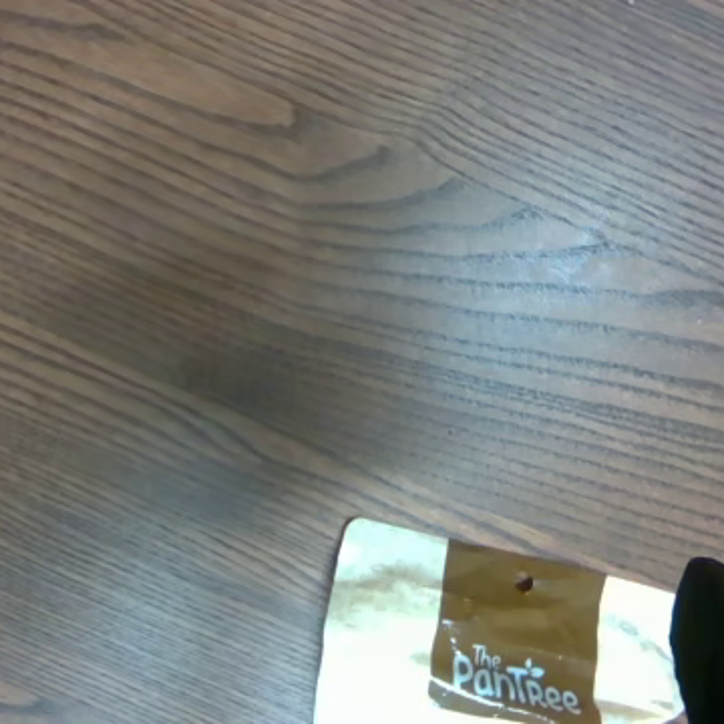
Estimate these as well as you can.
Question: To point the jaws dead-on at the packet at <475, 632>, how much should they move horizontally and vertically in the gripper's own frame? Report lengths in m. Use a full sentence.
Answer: To line the gripper up with the packet at <475, 632> in its own frame, it should move 0.068 m to the right and 0.157 m down.

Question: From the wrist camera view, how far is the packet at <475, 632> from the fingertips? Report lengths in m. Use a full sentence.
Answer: The separation between the fingertips and the packet at <475, 632> measures 0.216 m.

